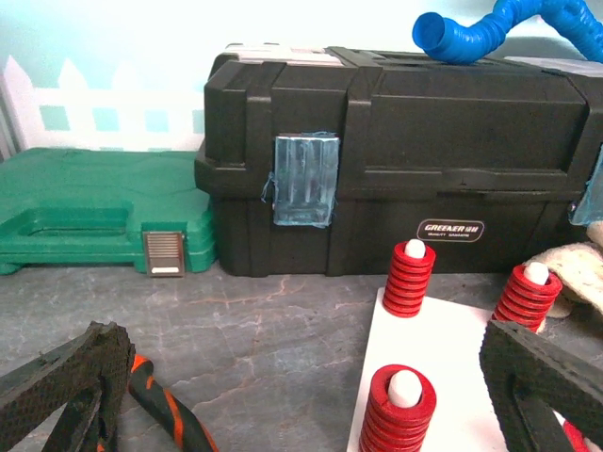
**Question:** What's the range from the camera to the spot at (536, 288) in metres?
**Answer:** ~0.239 m

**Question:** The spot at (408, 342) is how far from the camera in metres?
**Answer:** ~0.263 m

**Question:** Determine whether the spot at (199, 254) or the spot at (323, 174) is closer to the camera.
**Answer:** The spot at (323, 174)

